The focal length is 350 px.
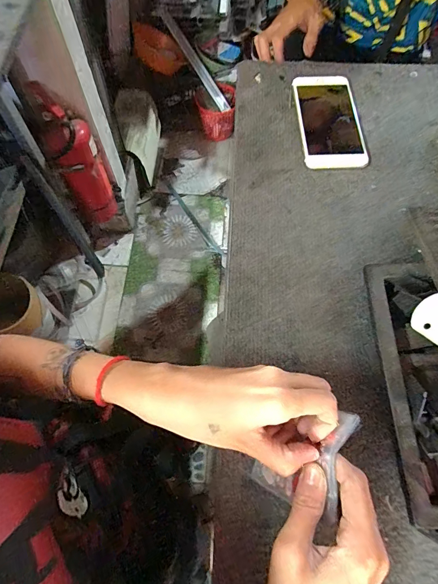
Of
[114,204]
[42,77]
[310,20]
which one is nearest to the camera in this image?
[310,20]

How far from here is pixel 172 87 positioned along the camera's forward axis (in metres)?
1.673

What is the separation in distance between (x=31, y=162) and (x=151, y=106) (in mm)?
771

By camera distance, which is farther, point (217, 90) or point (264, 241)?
point (217, 90)

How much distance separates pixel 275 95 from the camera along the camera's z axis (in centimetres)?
47.3

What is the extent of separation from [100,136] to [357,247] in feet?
3.334

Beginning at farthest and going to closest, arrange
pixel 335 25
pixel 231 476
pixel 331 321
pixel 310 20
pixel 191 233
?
pixel 191 233, pixel 335 25, pixel 310 20, pixel 331 321, pixel 231 476

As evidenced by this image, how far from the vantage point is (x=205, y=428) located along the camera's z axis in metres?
0.233

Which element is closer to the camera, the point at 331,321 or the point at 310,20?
the point at 331,321

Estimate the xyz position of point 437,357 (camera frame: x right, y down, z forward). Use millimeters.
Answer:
(195, 58, 312)

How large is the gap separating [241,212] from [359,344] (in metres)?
0.191

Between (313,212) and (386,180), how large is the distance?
10.0cm

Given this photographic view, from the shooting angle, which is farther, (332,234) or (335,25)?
(335,25)

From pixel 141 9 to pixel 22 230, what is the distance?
48.35 inches

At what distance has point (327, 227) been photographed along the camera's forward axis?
394 millimetres

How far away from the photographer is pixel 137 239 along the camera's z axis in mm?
1558

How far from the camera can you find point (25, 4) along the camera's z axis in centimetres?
71.4

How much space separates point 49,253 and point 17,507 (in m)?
1.193

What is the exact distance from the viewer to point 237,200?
409mm

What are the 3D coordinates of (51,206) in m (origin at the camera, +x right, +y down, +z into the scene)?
(-0.547, -0.278, 1.139)

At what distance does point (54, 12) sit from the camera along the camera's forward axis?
750 mm

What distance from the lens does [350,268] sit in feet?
1.223

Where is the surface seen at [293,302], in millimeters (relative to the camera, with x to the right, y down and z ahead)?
(76, 11, 358)
